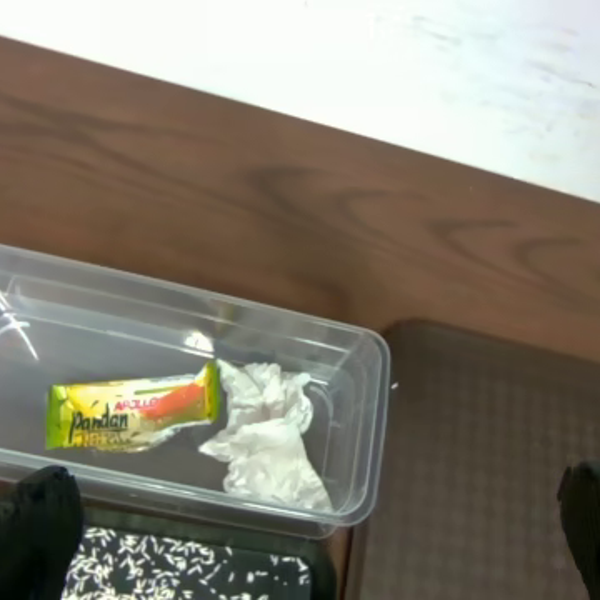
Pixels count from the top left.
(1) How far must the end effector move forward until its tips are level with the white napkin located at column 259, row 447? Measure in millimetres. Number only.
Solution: 239
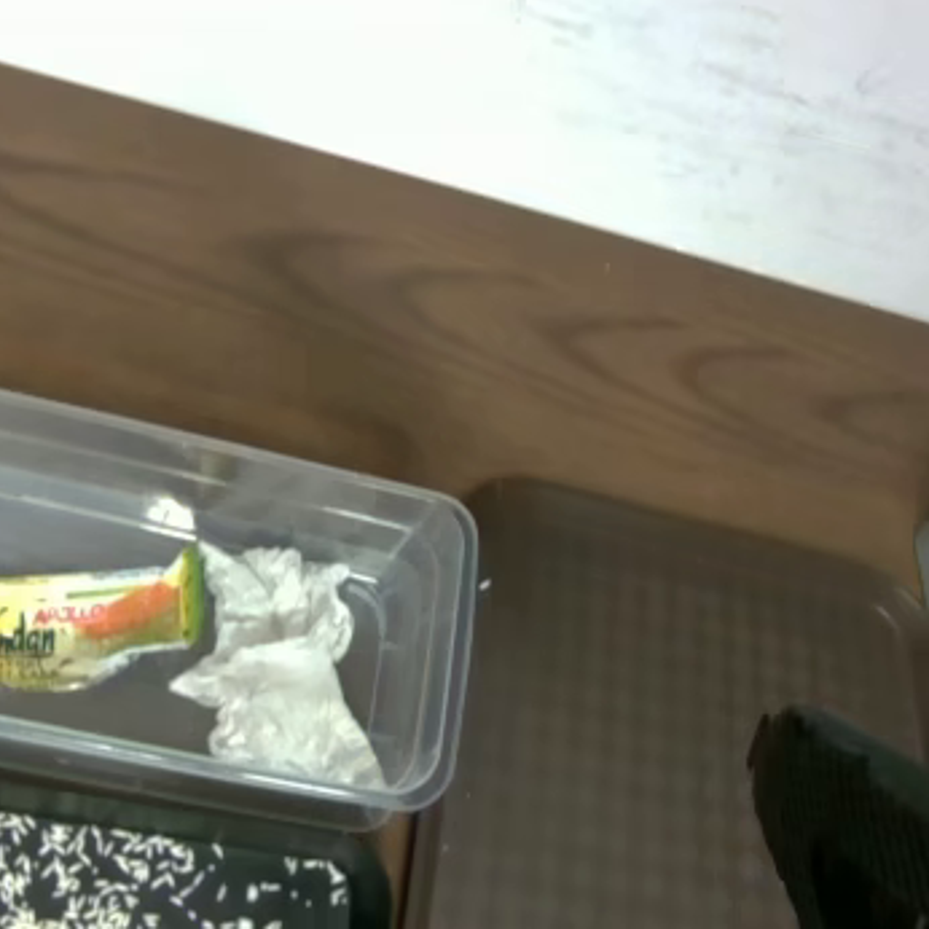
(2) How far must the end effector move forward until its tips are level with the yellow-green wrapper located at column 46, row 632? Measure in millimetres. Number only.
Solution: 262
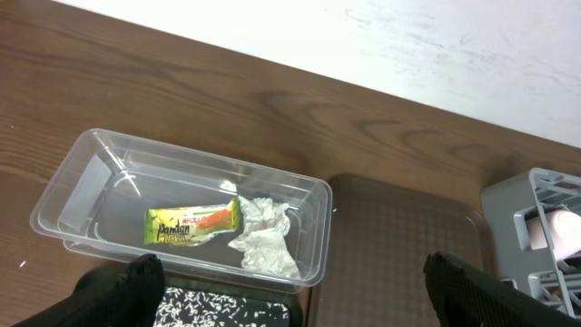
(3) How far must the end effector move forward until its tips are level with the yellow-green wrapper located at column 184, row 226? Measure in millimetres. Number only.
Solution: 261
